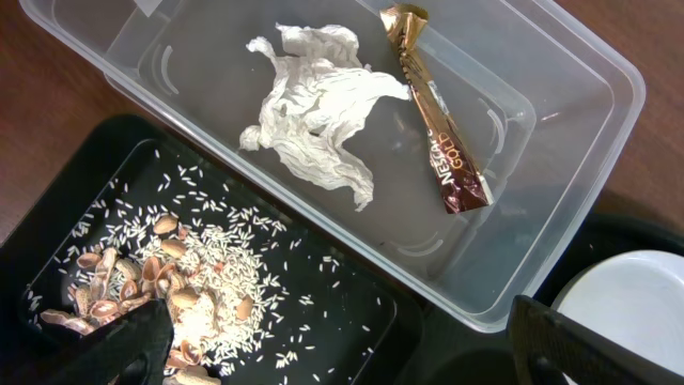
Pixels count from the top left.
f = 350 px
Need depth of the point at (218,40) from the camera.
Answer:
It's 28.2 centimeters away.
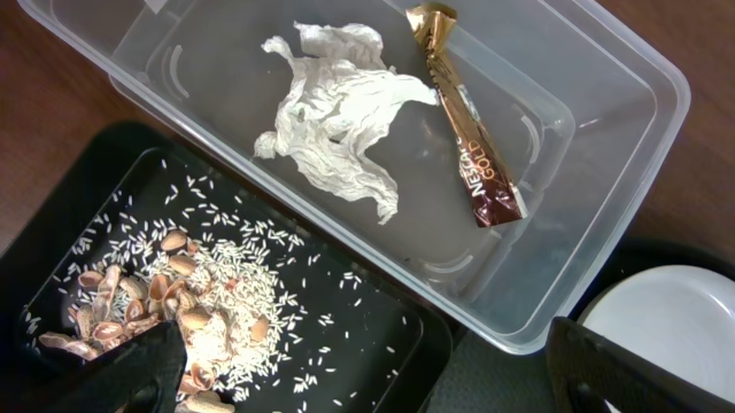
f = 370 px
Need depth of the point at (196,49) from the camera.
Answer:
It's 27.7 centimeters away.
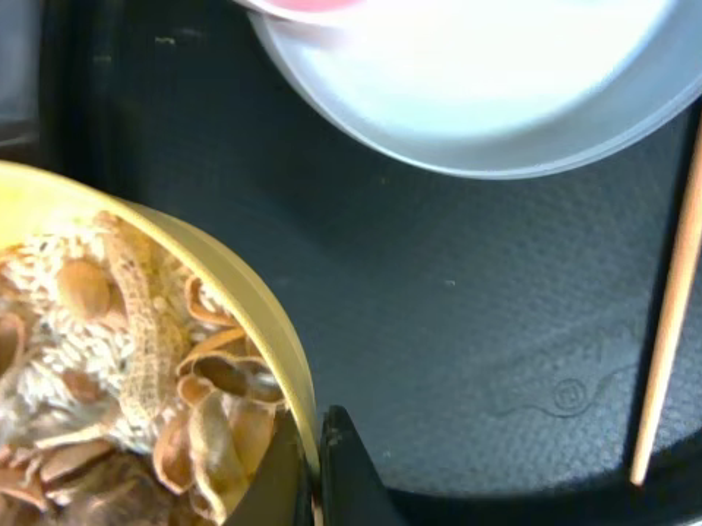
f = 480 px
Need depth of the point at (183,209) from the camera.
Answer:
It's 20.5 centimeters away.
